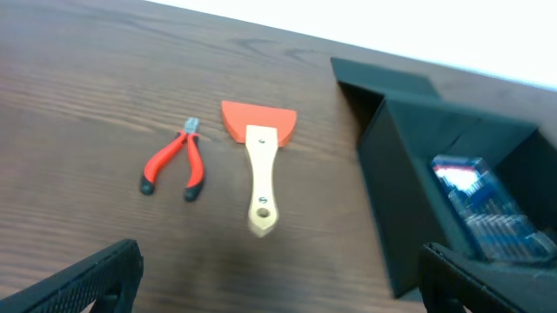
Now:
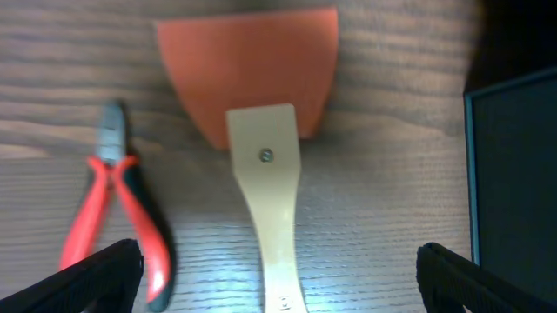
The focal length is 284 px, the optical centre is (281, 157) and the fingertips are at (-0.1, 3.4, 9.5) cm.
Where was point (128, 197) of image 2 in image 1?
[192, 146]
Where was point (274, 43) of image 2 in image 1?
[270, 114]
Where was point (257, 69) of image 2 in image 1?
[262, 118]
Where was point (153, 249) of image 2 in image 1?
[196, 166]
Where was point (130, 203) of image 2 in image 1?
[192, 148]
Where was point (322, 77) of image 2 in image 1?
[289, 127]
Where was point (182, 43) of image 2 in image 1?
[232, 106]
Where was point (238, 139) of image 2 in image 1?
[250, 134]
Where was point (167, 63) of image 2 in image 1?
[224, 110]
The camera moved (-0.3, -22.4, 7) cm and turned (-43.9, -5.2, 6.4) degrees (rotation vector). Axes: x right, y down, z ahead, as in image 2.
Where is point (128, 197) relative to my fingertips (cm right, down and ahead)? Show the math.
Same point in image 1: (192, 146)
Lens distortion: small
Corrected for the turn = (192, 146) rotated by (43.9, 5.2, -6.4) degrees = (174, -117)
Disparity in y = -117 - 197 = -314 px
Pixels from centre = -117 - 157 = -274 px
Depth = (focal length * move down - pixels from centre * move ahead) / disparity = (284 * (-22.4) - (-274) * 7) / (-314) = (-6361.6 - (-1918)) / (-314) = -4443.6 / (-314) = 14.2 cm
Right of the camera = (x - centre x) * depth / focal length = (128 - 281) * 14.2 / 284 = -7.6 cm
Down from the camera = (y - centre y) * depth / focal length = (197 - 157) * 14.2 / 284 = 2.0 cm
From the fingertips = (right, down, depth) - fingertips = (-7.6, 2.0, 14.2) - (-0.1, 3.4, 9.5) = (-7.5, -1.4, 4.7) cm
Between the fingers? no
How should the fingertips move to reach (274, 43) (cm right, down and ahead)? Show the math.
Same point in image 1: (270, 114)
Lens distortion: small
Corrected for the turn = (270, 114) rotated by (43.9, 5.2, -6.4) degrees = (273, -211)
Disparity in y = -211 - 43 = -254 px
Pixels from centre = -211 - 157 = -368 px
Depth = (focal length * move down - pixels from centre * move ahead) / disparity = (284 * (-22.4) - (-368) * 7) / (-254) = (-6361.6 - (-2576)) / (-254) = -3785.6 / (-254) = 14.9 cm
Right of the camera = (x - centre x) * depth / focal length = (274 - 281) * 14.9 / 284 = -0.4 cm
Down from the camera = (y - centre y) * depth / focal length = (43 - 157) * 14.9 / 284 = -6.0 cm
From the fingertips = (right, down, depth) - fingertips = (-0.4, -6.0, 14.9) - (-0.1, 3.4, 9.5) = (-0.3, -9.4, 5.4) cm
Between the fingers? no
